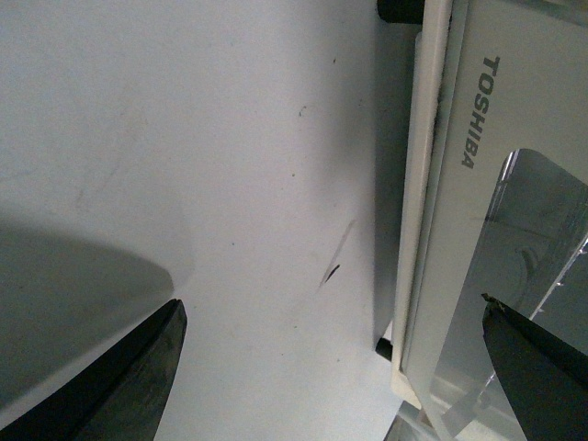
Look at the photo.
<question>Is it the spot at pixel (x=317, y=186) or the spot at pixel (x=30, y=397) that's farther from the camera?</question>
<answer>The spot at pixel (x=317, y=186).</answer>
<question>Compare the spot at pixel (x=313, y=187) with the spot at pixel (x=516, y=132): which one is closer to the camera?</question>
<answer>The spot at pixel (x=516, y=132).</answer>
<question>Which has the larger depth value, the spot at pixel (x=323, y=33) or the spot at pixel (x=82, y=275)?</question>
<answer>The spot at pixel (x=323, y=33).</answer>
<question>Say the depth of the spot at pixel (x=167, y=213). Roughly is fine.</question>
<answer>9 centimetres.</answer>
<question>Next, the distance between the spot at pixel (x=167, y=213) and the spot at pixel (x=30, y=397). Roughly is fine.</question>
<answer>5 centimetres.</answer>
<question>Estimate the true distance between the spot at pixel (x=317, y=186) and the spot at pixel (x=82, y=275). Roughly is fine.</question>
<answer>10 centimetres.</answer>
